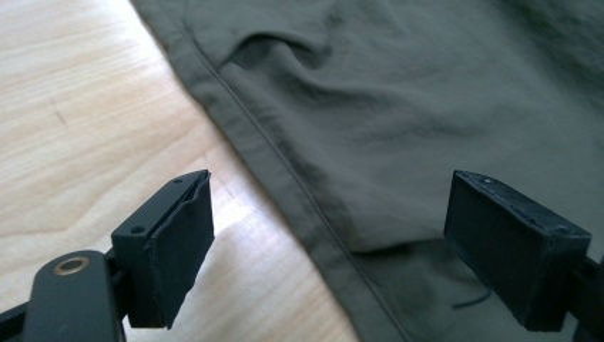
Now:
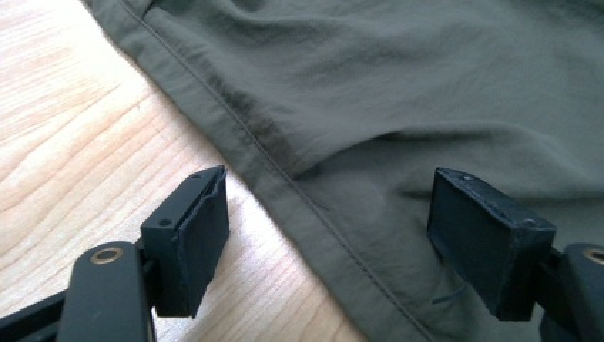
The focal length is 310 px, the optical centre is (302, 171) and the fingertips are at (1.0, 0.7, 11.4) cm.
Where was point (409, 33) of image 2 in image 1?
[461, 111]
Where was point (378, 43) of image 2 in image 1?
[432, 118]
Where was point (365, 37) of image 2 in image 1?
[421, 112]
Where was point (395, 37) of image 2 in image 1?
[448, 114]
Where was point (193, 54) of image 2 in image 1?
[264, 116]
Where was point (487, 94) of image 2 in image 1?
[531, 179]
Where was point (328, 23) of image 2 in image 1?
[387, 95]
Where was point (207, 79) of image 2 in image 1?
[276, 142]
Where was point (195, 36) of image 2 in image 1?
[267, 96]
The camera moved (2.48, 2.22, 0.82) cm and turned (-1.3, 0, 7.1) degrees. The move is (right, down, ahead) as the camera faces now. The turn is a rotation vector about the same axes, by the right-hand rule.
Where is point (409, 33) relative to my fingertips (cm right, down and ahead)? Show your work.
Match in image 1: (461, 111)
Lens distortion: small
Corrected for the turn = (461, 111) rotated by (1.3, 0, -7.1) degrees = (453, 84)
Shift in y = 84 - 33 = 51 px
Pixels from centre = 84 - 171 = -87 px
Depth = (focal length * move down - pixels from centre * move ahead) / shift = (310 * 2.22 - (-87) * 0.82) / 51 = (688.2 - (-71.34)) / 51 = 759.54 / 51 = 14.9 cm
Right of the camera = (x - centre x) * depth / focal length = (409 - 302) * 14.9 / 310 = 5.1 cm
Down from the camera = (y - centre y) * depth / focal length = (33 - 171) * 14.9 / 310 = -6.6 cm
From the fingertips = (right, down, depth) - fingertips = (5.1, -6.6, 14.9) - (1.0, 0.7, 11.4) = (4.1, -7.3, 3.5) cm
Between the fingers? no
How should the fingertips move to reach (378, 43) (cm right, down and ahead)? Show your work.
Match in image 1: (432, 118)
Lens distortion: small
Corrected for the turn = (432, 118) rotated by (1.3, 0, -7.1) degrees = (425, 95)
Shift in y = 95 - 43 = 52 px
Pixels from centre = 95 - 171 = -76 px
Depth = (focal length * move down - pixels from centre * move ahead) / shift = (310 * 2.22 - (-76) * 0.82) / 52 = (688.2 - (-62.32)) / 52 = 750.52 / 52 = 14.4 cm
Right of the camera = (x - centre x) * depth / focal length = (378 - 302) * 14.4 / 310 = 3.5 cm
Down from the camera = (y - centre y) * depth / focal length = (43 - 171) * 14.4 / 310 = -5.9 cm
From the fingertips = (right, down, depth) - fingertips = (3.5, -5.9, 14.4) - (1.0, 0.7, 11.4) = (2.5, -6.6, 3.0) cm
Between the fingers? no
